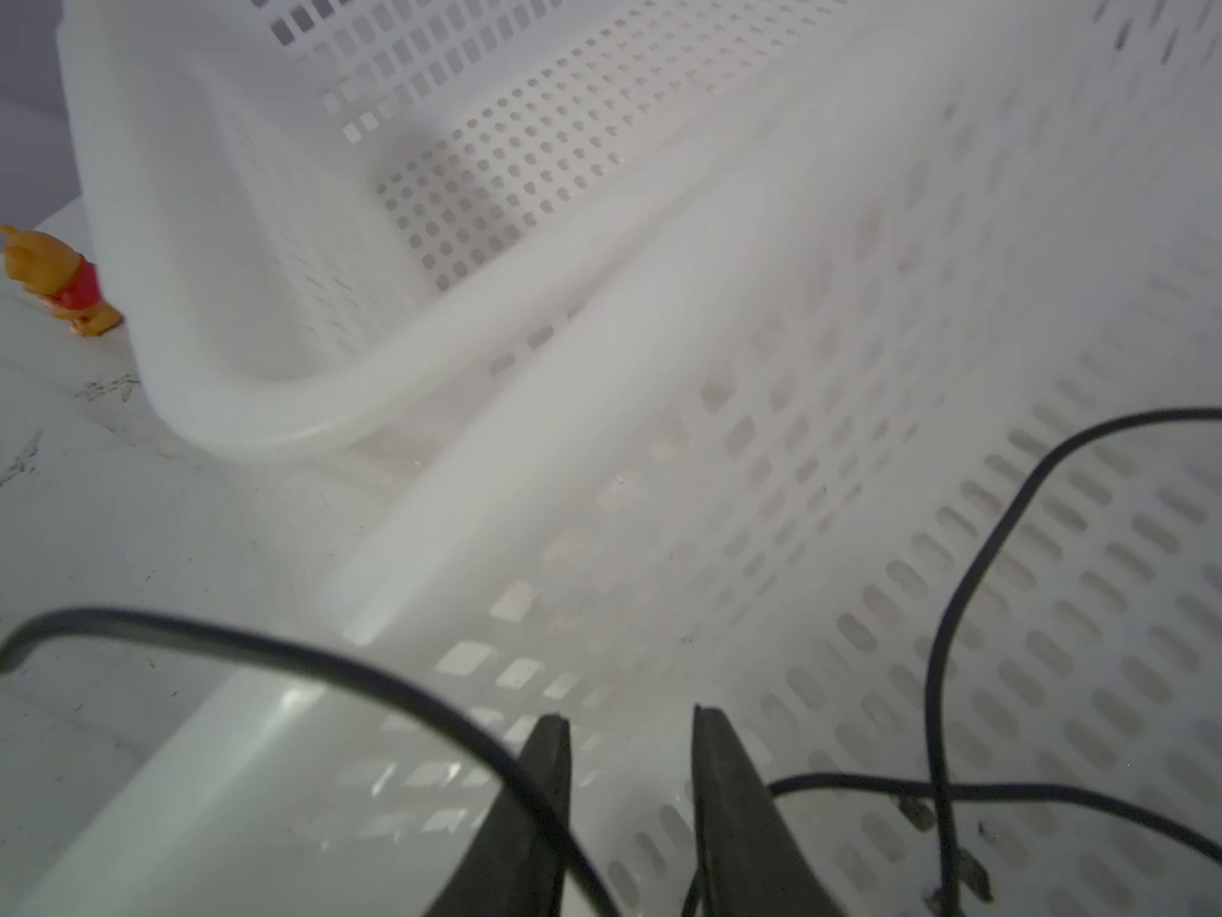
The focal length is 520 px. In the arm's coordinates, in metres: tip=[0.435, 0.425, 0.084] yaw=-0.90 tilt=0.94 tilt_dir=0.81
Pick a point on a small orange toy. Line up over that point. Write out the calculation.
Small orange toy: at (46, 265)
Going straight down, the gripper lands at: (657, 731)
Offset right in the picture ~ -0.278 m
Offset up in the picture ~ 0.184 m
Picture right, in the arm's axes = (cos(yaw), sin(yaw)) = (cos(-0.90), sin(-0.90)) = (0.622, -0.783)
Picture up, in the arm's axes = (-sin(yaw), cos(yaw)) = (0.783, 0.622)
Move = offset right * picture right + offset up * picture up = -0.278 * (0.622, -0.783) + 0.184 * (0.783, 0.622) = (-0.029, 0.332) m
Goal = tip + move = (0.435, 0.425) + (-0.029, 0.332) = (0.406, 0.757) m
Length of the move = sqrt((-0.029)**2 + 0.332**2) = 0.333 m
Lined up before the move (within 0.02 m)? 0.333 >= 0.02, so no
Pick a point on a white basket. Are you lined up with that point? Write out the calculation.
White basket: at (321, 154)
Going straight down, the gripper lands at: (657, 731)
Offset right in the picture ~ -0.147 m
Offset up in the picture ~ 0.226 m
Picture right, in the arm's axes = (cos(yaw), sin(yaw)) = (cos(-0.90), sin(-0.90)) = (0.622, -0.783)
Picture up, in the arm's axes = (-sin(yaw), cos(yaw)) = (0.783, 0.622)
Move = offset right * picture right + offset up * picture up = -0.147 * (0.622, -0.783) + 0.226 * (0.783, 0.622) = (0.086, 0.256) m
Goal = tip + move = (0.435, 0.425) + (0.086, 0.256) = (0.521, 0.681) m
Length of the move = sqrt(0.086**2 + 0.256**2) = 0.270 m
Lined up (within 0.02 m)? 0.270 >= 0.02, so no
